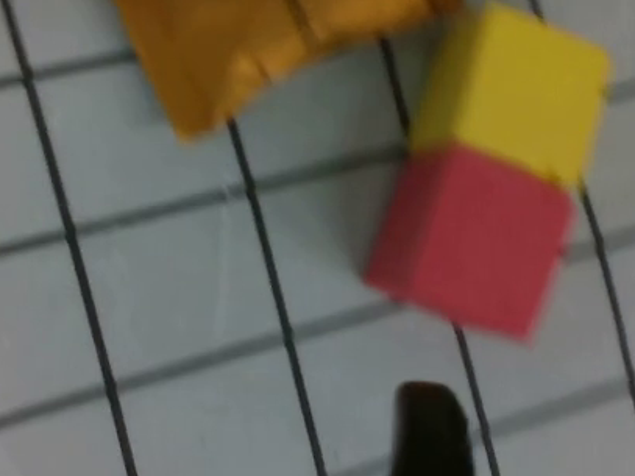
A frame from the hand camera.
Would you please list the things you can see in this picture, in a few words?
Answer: Orange packet, coloured blocks, dark gripper tip, tiled surface
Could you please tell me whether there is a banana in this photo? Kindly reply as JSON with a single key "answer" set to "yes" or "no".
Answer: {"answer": "no"}
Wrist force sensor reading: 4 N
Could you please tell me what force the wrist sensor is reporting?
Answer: The wrist force sensor is reporting 4 N.
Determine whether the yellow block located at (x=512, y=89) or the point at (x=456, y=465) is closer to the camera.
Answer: The point at (x=456, y=465).
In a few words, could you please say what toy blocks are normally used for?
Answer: Stacking and building
